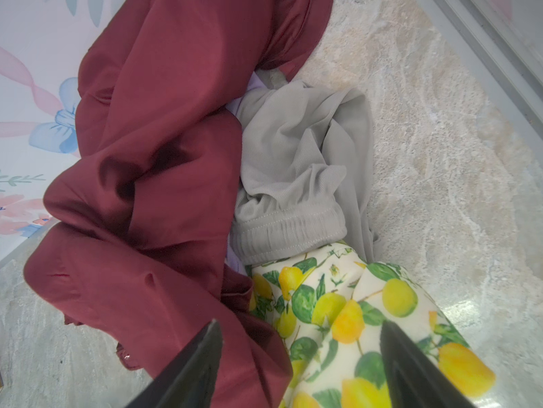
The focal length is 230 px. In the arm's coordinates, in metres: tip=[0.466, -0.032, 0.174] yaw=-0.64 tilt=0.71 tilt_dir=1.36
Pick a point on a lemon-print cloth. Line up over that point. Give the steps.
Lemon-print cloth: pixel (325, 298)
Spot straight below the gripper: (327, 302)
Gap right in the image: about -0.001 m
Gap up in the image: about 0.002 m
Image right, in the arm's axes = (cos(yaw), sin(yaw)) = (cos(-0.64), sin(-0.64)) = (0.802, -0.597)
Image up, in the arm's axes = (-sin(yaw), cos(yaw)) = (0.597, 0.802)
Move = gap right * image right + gap up * image up = -0.001 * (0.802, -0.597) + 0.002 * (0.597, 0.802) = (0.000, 0.002) m
Goal = tip + move = (0.466, -0.032) + (0.000, 0.002) = (0.466, -0.030) m
Length of the move = sqrt(0.000^2 + 0.002^2) = 0.002 m
Lined up already (within 0.02 m)? 0.002 < 0.02, so yes
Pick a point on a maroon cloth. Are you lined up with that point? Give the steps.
Maroon cloth: pixel (126, 265)
Spot straight below the gripper: (327, 302)
Gap right in the image: about -0.104 m
Gap up in the image: about 0.024 m
Image right, in the arm's axes = (cos(yaw), sin(yaw)) = (cos(-0.64), sin(-0.64)) = (0.802, -0.597)
Image up, in the arm's axes = (-sin(yaw), cos(yaw)) = (0.597, 0.802)
Move = gap right * image right + gap up * image up = -0.104 * (0.802, -0.597) + 0.024 * (0.597, 0.802) = (-0.069, 0.081) m
Goal = tip + move = (0.466, -0.032) + (-0.069, 0.081) = (0.397, 0.049) m
Length of the move = sqrt((-0.069)^2 + 0.081^2) = 0.106 m
Lined up (within 0.02 m)? 0.106 >= 0.02, so no
